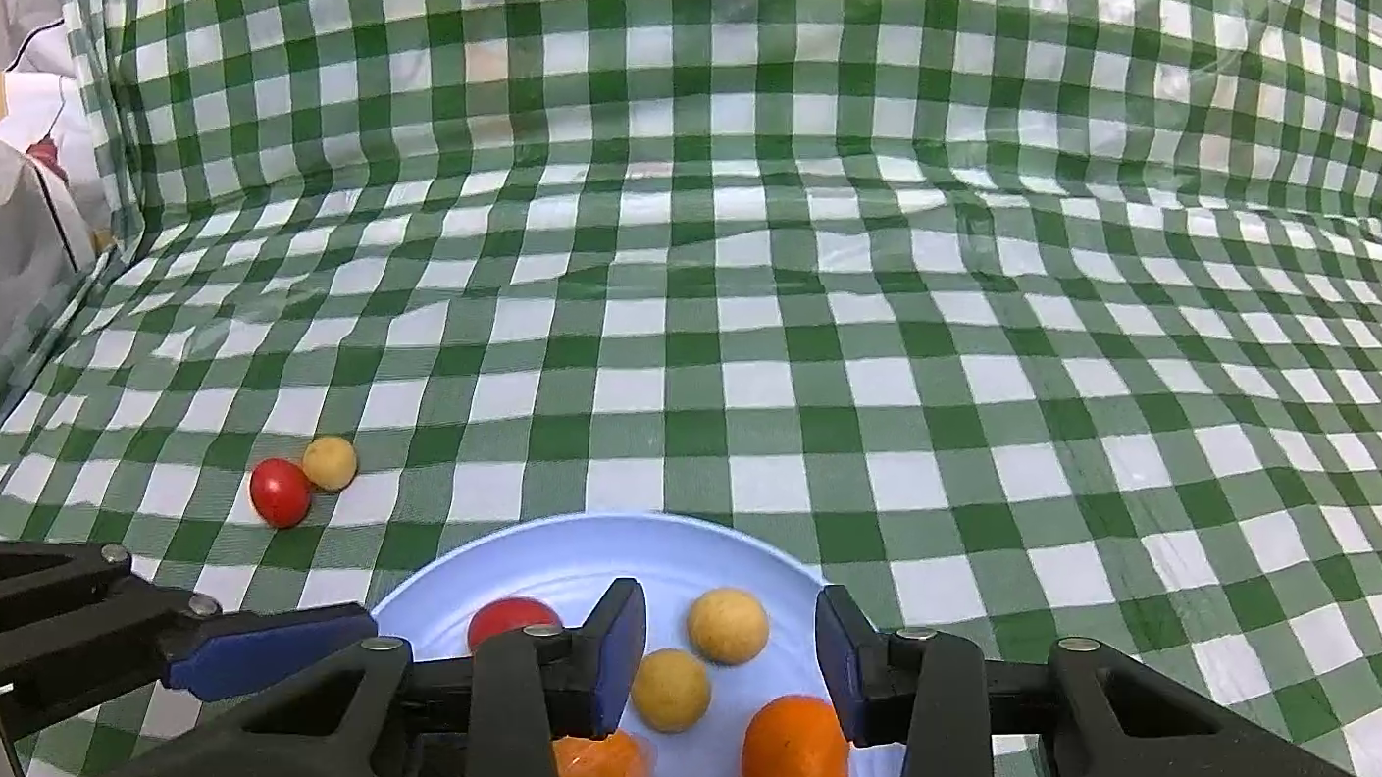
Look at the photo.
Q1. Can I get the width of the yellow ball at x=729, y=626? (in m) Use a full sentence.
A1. To fit around the yellow ball at x=729, y=626, the fingers should spread 0.027 metres.

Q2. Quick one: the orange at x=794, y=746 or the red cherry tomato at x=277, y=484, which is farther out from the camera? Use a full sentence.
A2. Comparing how far the red cherry tomato at x=277, y=484 and the orange at x=794, y=746 are from the camera, the farther is the red cherry tomato.

